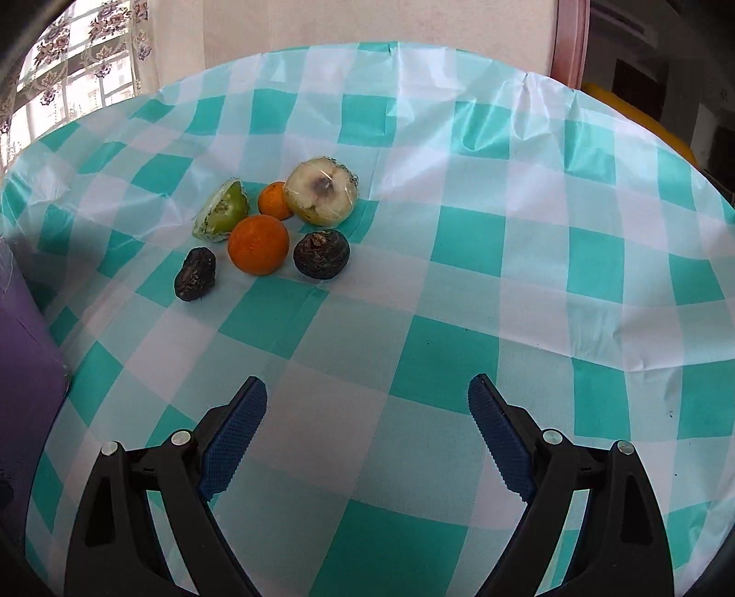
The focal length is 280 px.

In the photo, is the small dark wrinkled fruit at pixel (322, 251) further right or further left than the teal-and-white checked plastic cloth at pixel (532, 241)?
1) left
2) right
1
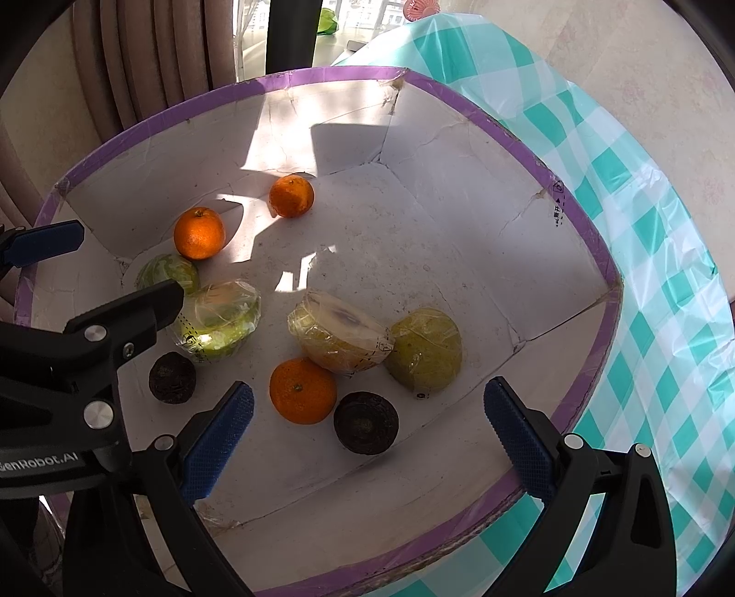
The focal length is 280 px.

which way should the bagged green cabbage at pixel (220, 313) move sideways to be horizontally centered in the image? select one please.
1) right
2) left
1
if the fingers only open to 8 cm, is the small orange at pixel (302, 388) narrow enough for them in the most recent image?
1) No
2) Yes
2
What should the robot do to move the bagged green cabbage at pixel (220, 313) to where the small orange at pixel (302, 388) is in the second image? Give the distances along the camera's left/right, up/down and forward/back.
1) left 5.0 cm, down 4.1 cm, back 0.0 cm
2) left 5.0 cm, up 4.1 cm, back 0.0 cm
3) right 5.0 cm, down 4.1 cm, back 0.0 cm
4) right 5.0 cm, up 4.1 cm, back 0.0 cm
3
